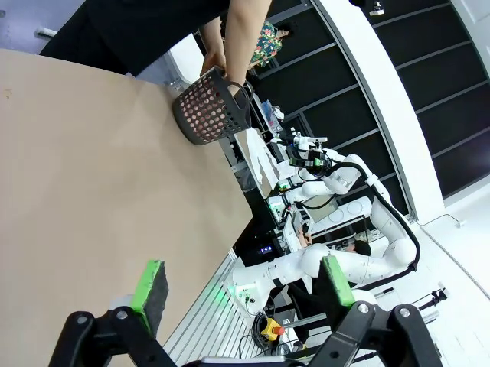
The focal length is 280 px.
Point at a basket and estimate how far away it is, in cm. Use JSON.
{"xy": [208, 115], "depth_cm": 83.3}
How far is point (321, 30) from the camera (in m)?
4.164
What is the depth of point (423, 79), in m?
3.801
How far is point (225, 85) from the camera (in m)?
0.778
